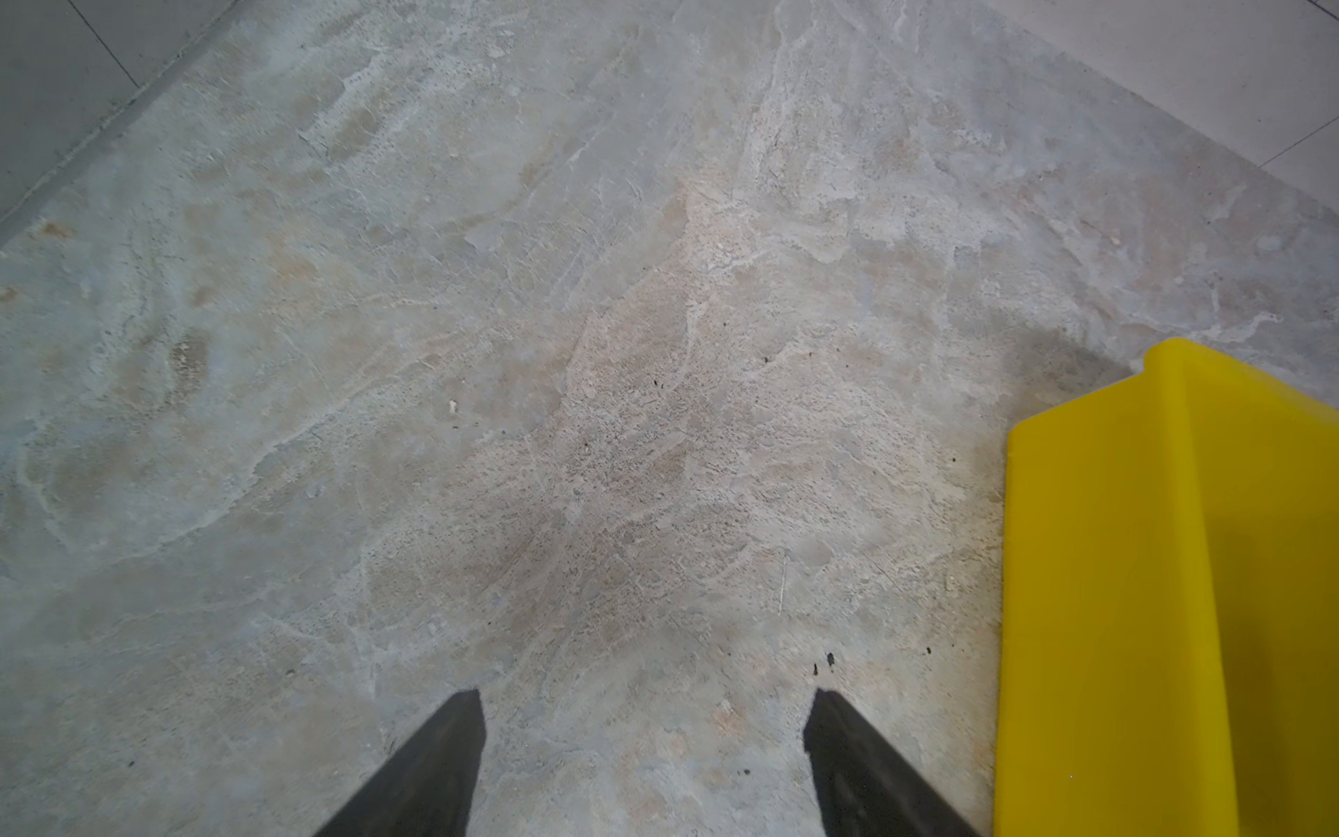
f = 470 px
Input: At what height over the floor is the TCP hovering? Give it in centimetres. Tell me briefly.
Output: The drop is 8.3 cm.
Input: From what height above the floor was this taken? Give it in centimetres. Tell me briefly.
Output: It's 18.6 cm up.
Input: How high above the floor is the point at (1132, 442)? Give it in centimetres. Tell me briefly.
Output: It's 5.6 cm up.
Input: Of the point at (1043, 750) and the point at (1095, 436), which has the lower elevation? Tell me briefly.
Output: It's the point at (1043, 750).
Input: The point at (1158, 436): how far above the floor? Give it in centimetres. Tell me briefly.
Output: Its height is 6.4 cm.
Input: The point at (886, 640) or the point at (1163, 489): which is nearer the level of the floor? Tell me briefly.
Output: It's the point at (886, 640).
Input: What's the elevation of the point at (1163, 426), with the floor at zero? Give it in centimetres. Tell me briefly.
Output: Its height is 6.5 cm.
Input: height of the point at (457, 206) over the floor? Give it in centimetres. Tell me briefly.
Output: It's 0.0 cm up.
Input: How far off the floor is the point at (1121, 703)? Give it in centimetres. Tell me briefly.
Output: Its height is 5.0 cm.
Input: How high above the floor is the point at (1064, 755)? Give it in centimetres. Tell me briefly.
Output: Its height is 3.0 cm.
